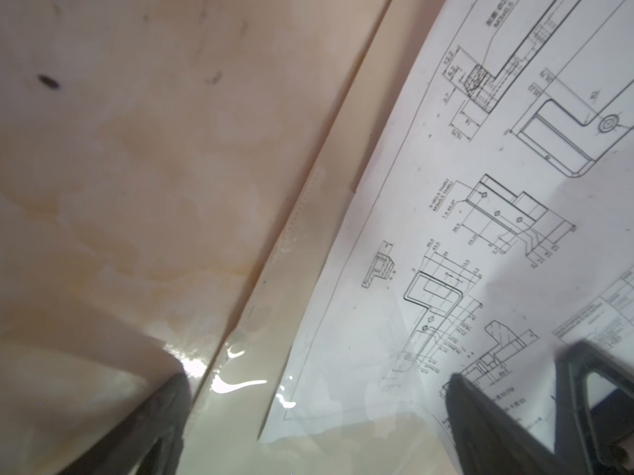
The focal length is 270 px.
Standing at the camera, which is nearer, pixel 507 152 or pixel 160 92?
pixel 160 92

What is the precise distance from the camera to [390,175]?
12.2 centimetres

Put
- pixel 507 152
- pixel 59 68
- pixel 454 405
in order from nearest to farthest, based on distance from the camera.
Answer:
1. pixel 59 68
2. pixel 454 405
3. pixel 507 152

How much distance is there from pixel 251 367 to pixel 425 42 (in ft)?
0.48

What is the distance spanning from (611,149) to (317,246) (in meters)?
0.14

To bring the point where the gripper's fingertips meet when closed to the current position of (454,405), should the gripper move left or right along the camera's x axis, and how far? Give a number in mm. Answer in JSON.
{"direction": "right", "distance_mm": 47}

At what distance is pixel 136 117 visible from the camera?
0.07m

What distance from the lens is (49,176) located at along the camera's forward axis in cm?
6.5

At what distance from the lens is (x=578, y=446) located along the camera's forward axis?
14.7 centimetres

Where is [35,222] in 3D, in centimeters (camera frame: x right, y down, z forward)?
(-6.9, -0.3, 6.5)

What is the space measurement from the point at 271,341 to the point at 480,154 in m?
0.12

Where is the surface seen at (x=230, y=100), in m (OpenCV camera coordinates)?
(-0.027, -0.040, 0.083)

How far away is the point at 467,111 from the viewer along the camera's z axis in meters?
0.12

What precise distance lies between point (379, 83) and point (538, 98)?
0.225 feet

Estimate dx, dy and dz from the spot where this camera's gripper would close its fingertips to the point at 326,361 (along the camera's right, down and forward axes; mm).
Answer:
(6, 9, 42)

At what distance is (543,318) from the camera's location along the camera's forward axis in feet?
0.47

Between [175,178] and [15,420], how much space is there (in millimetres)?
75

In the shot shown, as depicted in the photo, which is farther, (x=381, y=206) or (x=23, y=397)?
(x=381, y=206)

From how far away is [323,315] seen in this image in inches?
4.99

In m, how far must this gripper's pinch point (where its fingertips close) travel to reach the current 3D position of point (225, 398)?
0.04

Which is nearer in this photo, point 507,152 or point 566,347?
point 507,152

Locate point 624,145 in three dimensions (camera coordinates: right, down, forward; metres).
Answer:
(0.133, -0.037, 0.115)

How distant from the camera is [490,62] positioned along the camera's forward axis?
0.363 feet

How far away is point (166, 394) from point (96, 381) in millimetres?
20

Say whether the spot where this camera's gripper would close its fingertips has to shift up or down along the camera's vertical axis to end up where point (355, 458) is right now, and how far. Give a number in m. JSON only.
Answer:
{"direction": "down", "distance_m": 0.085}

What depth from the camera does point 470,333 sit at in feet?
0.52

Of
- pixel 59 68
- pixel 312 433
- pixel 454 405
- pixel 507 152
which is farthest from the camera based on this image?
pixel 312 433
